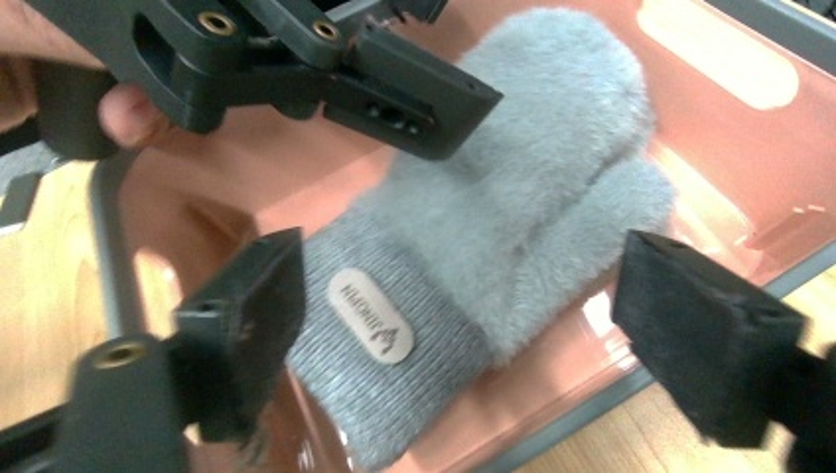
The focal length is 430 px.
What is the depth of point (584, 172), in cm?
17.2
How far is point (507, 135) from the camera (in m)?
0.169
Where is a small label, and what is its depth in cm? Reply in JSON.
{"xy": [379, 326], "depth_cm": 14.8}
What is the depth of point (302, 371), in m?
0.144
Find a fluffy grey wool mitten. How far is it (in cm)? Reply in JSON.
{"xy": [466, 251], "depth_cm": 15.7}
